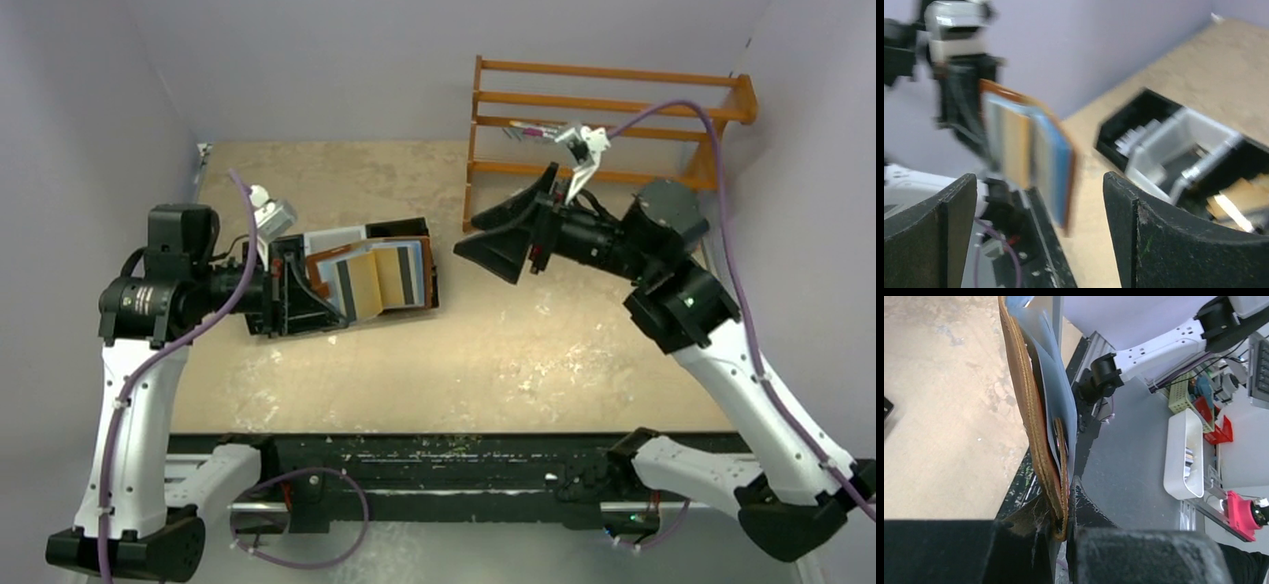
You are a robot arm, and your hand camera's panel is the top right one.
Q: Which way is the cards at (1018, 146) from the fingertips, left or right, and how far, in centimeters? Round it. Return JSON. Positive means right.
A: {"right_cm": -2}
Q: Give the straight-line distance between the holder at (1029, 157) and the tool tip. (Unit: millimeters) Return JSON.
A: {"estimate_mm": 130}
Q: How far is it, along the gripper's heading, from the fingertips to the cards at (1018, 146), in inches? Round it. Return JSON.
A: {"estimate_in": 4}
